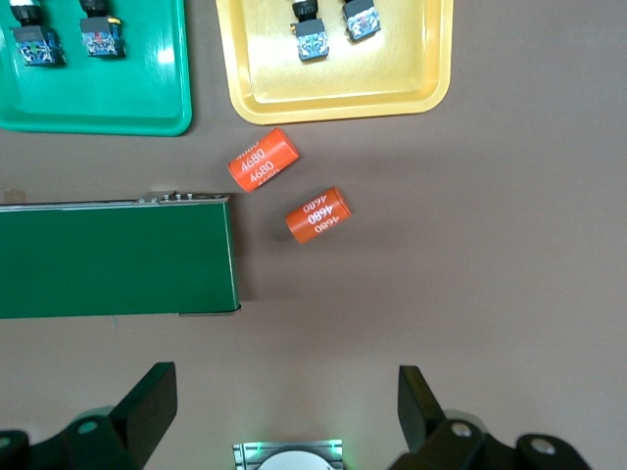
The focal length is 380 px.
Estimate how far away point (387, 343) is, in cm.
61.1
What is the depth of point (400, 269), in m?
0.567
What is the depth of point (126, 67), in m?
0.468
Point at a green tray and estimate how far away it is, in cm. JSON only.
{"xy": [135, 95], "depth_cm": 47.8}
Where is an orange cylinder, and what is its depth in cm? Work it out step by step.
Location: (262, 162)
Endpoints: (236, 181), (289, 141)
Apparent span = √((289 - 236)² + (181 - 141)²) = 66 px
Real span ≈ 8.5 cm
Depth = focal length · real span / apparent span = 380 · 8.5 / 66 = 48.9 cm
